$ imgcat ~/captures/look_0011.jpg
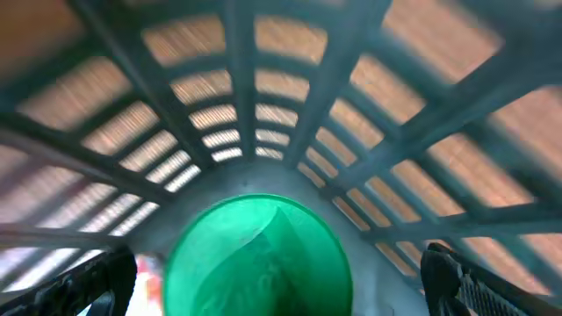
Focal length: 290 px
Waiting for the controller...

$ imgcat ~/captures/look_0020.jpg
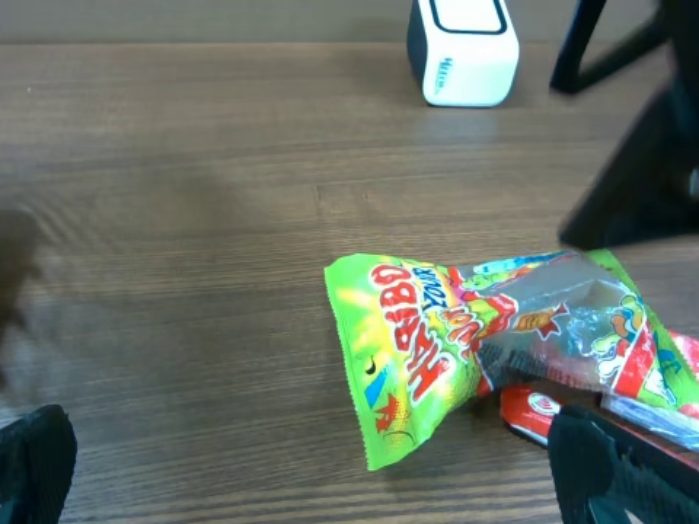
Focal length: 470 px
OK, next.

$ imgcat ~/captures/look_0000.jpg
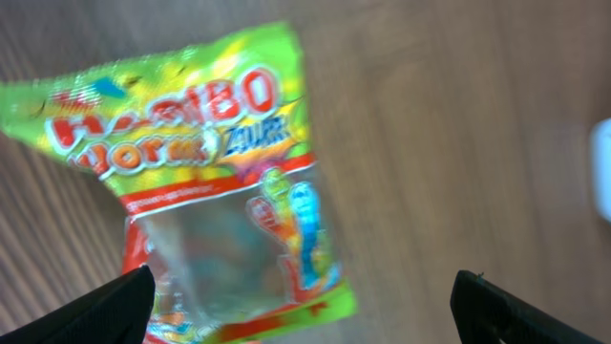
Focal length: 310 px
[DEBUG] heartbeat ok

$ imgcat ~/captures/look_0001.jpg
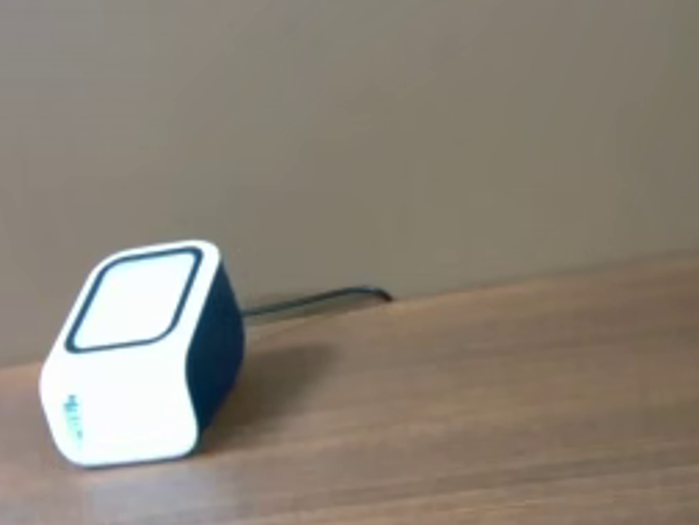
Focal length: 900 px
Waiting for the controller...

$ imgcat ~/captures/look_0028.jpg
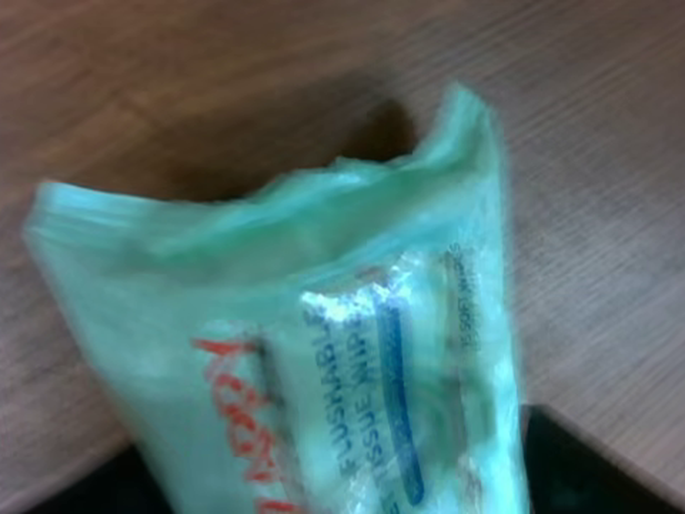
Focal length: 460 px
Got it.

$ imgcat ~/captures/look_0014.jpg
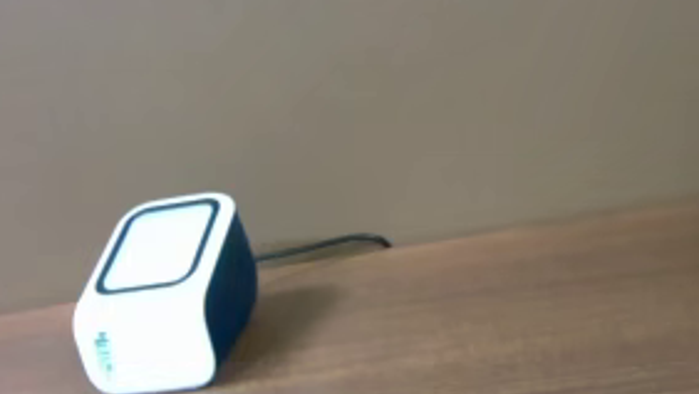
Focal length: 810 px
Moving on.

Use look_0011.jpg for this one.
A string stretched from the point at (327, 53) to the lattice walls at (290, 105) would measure 1.4 inches.
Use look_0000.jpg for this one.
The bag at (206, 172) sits 6.8 inches from the camera.
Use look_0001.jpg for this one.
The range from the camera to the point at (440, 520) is 16.0 inches.
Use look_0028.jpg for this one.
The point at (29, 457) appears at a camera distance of 3.8 inches.
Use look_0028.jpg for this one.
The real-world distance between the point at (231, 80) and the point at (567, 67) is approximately 3.4 inches.
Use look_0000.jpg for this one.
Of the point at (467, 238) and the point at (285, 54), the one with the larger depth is the point at (467, 238).
